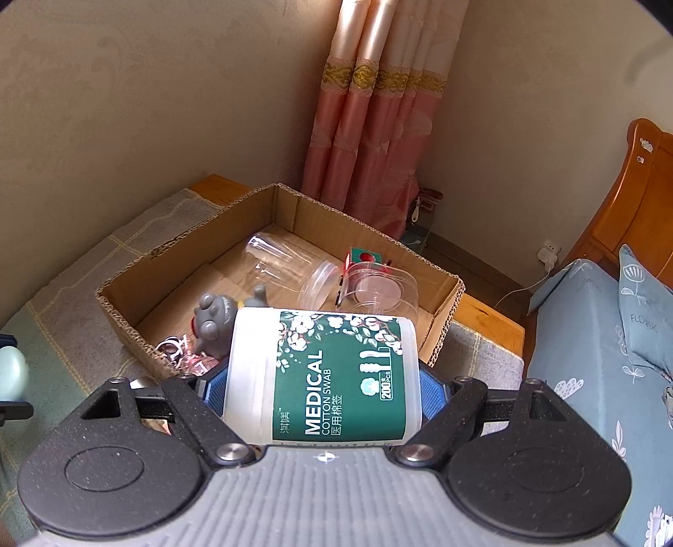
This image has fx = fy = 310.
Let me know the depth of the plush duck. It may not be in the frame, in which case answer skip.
skip
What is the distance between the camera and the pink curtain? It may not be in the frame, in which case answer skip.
roughly 26.1 inches
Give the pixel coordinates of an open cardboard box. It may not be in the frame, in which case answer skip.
(139,269)
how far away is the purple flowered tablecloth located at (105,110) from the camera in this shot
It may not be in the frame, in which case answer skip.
skip
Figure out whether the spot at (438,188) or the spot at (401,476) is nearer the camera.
the spot at (401,476)
